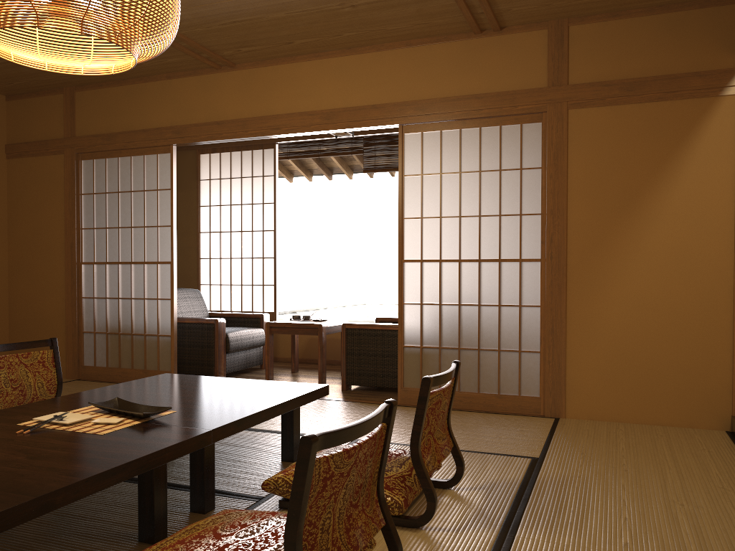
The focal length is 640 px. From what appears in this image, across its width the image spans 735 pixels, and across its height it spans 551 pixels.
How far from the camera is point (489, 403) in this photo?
13.8 feet

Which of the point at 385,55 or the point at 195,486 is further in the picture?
the point at 385,55

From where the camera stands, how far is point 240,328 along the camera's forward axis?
5.82 m

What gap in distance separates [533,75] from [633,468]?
2.45 metres

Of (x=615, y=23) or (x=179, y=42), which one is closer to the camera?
(x=615, y=23)

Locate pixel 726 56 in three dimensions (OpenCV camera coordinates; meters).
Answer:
(2.06, -1.33, 3.66)

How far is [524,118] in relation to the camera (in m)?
4.10

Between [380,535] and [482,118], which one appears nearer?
[380,535]

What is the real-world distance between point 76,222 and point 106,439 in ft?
12.6

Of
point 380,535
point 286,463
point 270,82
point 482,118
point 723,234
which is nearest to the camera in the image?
point 380,535

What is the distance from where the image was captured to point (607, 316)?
3915 millimetres

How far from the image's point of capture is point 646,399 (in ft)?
12.6

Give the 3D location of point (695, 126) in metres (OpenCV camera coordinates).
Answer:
(1.92, -0.94, 3.72)

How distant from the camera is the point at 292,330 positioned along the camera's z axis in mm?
5349

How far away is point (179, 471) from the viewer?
291 cm

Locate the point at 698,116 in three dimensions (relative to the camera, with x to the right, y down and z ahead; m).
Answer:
(1.93, -1.00, 3.71)

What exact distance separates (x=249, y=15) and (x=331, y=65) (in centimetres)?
79

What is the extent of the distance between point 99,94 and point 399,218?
286 cm

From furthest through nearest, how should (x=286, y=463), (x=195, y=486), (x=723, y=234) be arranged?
(x=723, y=234), (x=286, y=463), (x=195, y=486)

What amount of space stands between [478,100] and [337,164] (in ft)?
12.5

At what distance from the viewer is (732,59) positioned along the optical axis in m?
3.64

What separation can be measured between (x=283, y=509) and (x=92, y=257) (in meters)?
7.46

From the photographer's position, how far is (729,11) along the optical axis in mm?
3643
